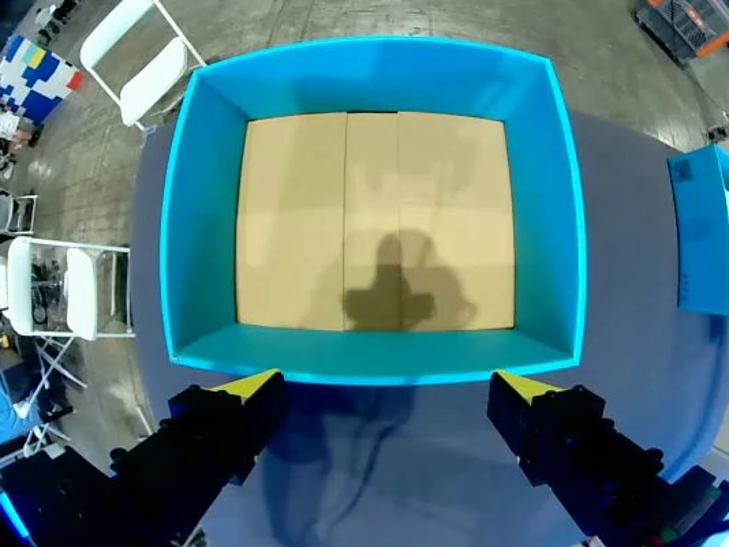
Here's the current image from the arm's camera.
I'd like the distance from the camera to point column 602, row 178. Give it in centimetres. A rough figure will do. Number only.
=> 31
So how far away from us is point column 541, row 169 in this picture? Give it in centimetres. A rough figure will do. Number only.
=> 24
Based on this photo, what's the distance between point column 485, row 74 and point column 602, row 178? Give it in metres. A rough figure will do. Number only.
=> 0.26
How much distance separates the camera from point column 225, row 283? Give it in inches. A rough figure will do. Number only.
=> 13
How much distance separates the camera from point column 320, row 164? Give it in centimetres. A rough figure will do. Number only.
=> 34
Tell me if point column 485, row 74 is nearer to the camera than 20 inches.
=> yes
